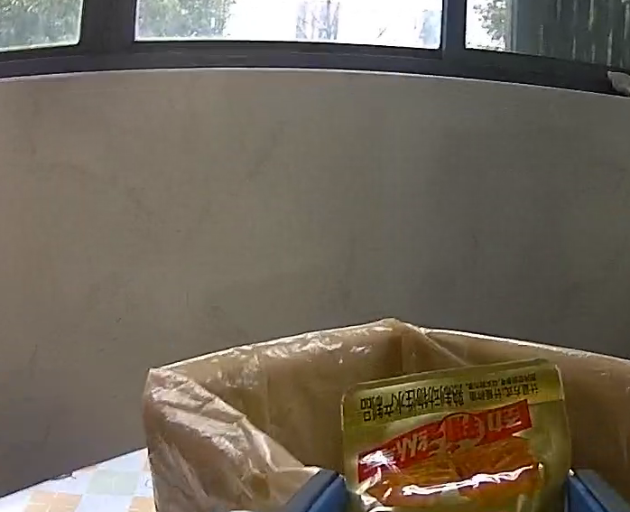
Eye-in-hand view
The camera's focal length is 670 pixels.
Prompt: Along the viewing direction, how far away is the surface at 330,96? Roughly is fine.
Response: Estimated at 4 ft.

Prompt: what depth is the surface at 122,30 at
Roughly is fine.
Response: Roughly 4 ft.

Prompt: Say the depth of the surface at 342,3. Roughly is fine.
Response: Its depth is about 5 ft.

